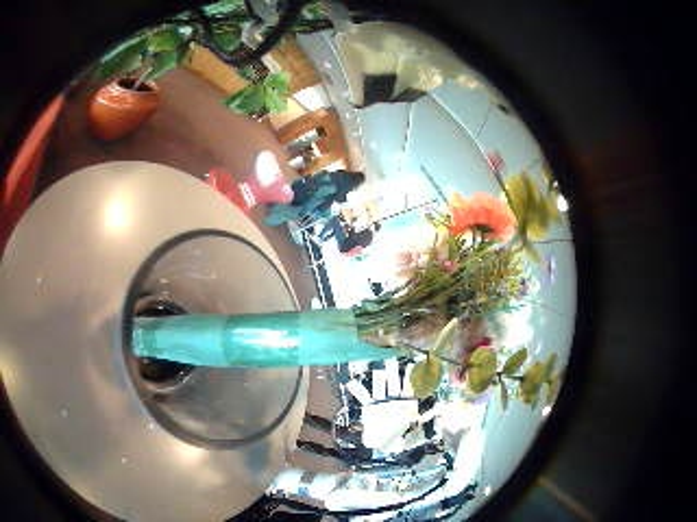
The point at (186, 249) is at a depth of 3 inches.
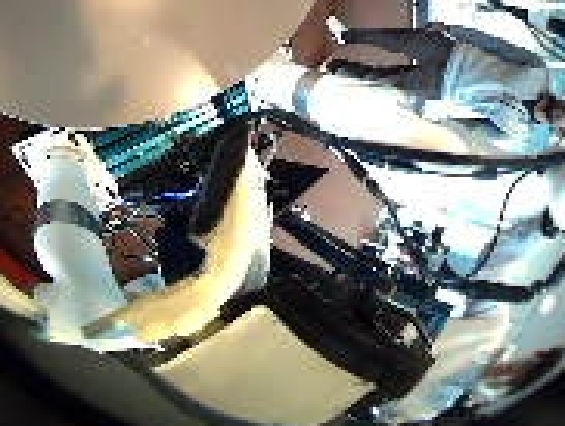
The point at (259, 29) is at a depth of 12 inches.
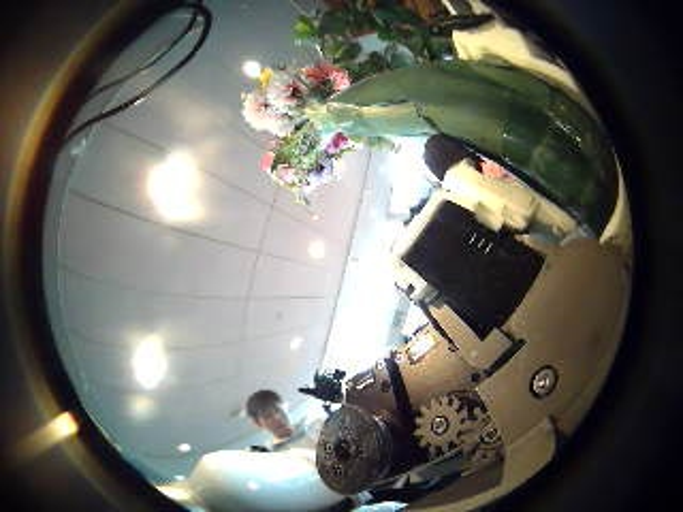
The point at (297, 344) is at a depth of 106 inches.
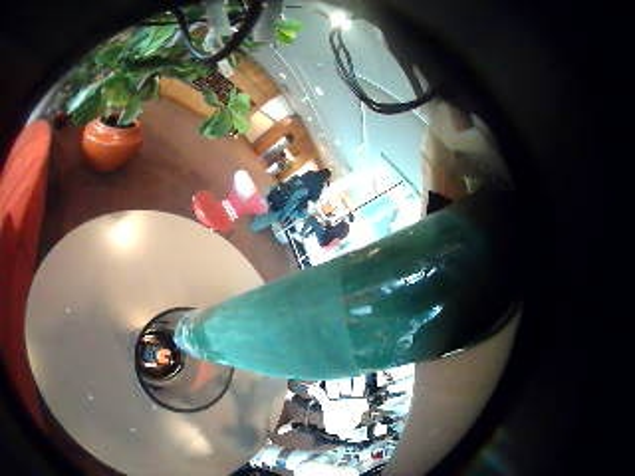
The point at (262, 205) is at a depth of 50 inches.
